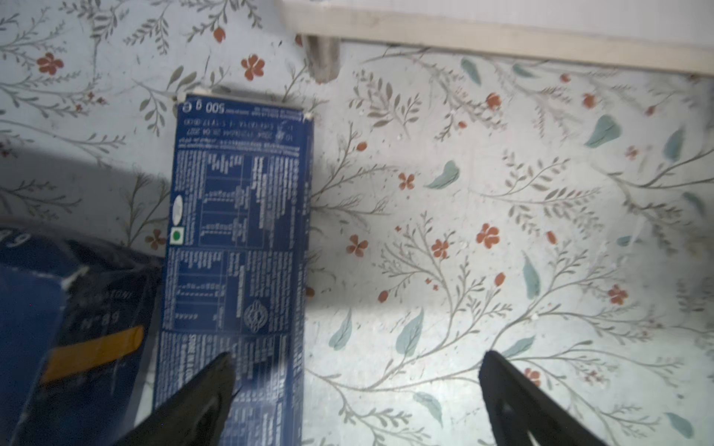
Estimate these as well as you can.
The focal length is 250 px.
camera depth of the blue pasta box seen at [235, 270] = 12.8 centimeters
